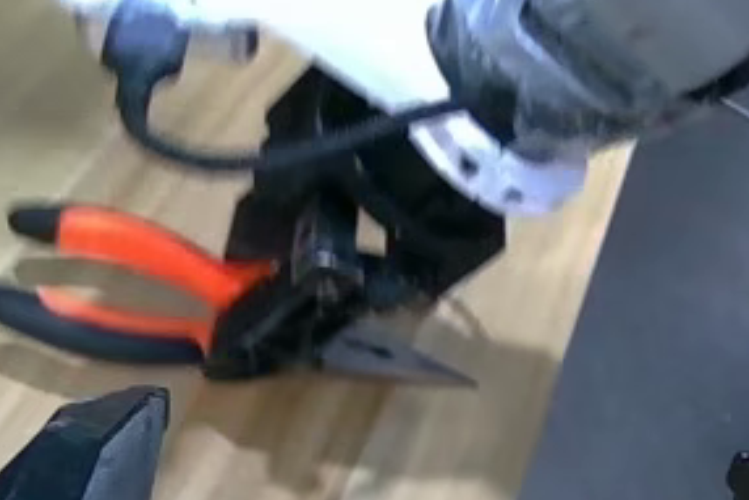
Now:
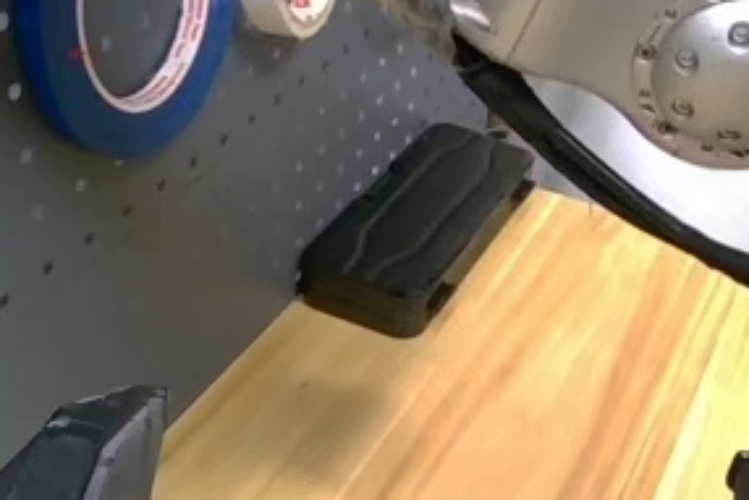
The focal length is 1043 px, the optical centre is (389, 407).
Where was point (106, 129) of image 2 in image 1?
out of view
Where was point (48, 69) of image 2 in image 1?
out of view
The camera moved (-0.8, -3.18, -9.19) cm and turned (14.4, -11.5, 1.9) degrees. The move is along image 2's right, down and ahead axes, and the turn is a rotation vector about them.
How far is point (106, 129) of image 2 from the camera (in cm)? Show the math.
Same point in image 1: out of view, so can't triangulate
Estimated depth ≈ 37.4 cm
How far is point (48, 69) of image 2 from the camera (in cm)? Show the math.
Same point in image 1: out of view, so can't triangulate
Estimated depth ≈ 33.9 cm
